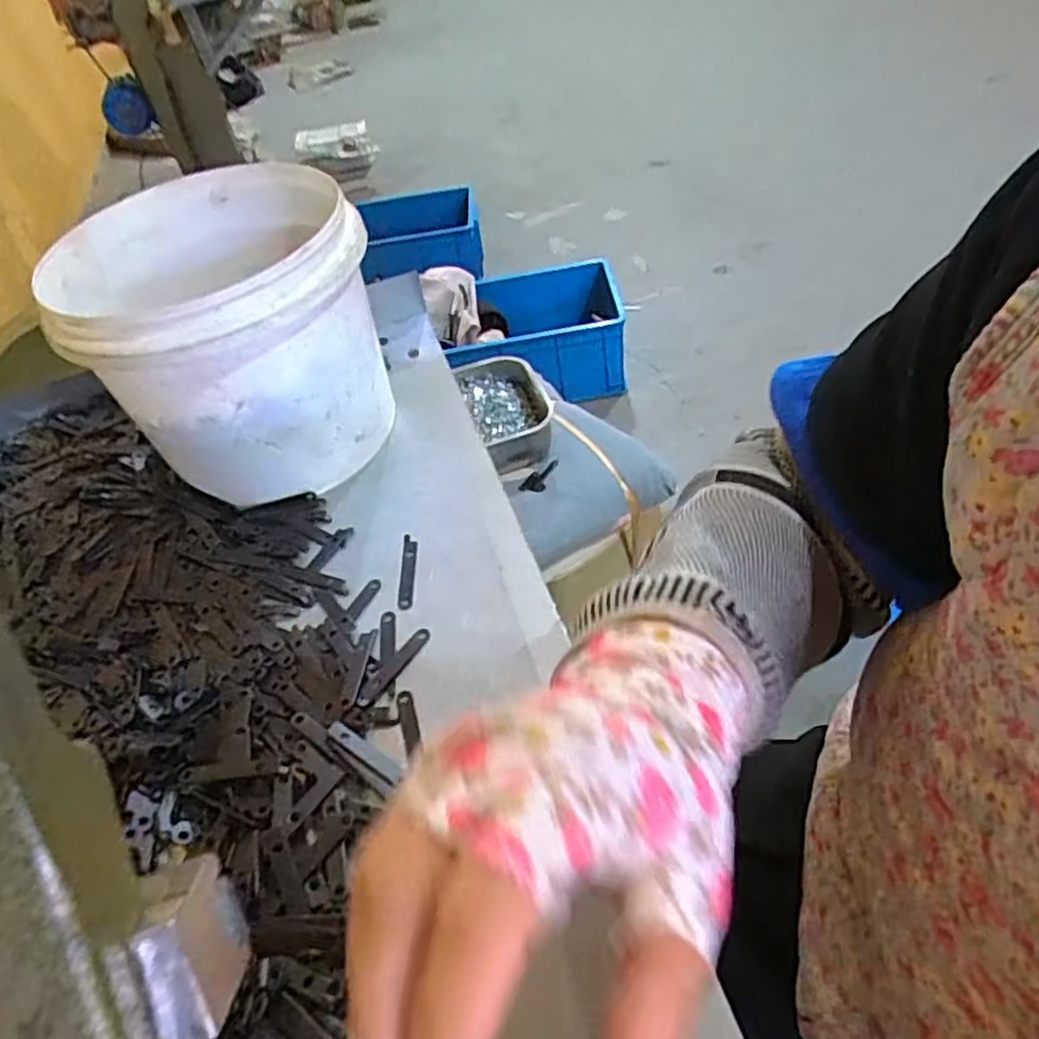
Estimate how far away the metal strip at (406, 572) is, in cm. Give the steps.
Edges: (411, 536), (404, 610)
Real size ≈ 4.4 cm
Size in pixels = √((411 - 404)² + (610 - 536)²) = 74 px
Focal length ≈ 730 px
Depth = focal length × real size / size in pixels = 730 × 4.4 / 74 = 43.4 cm
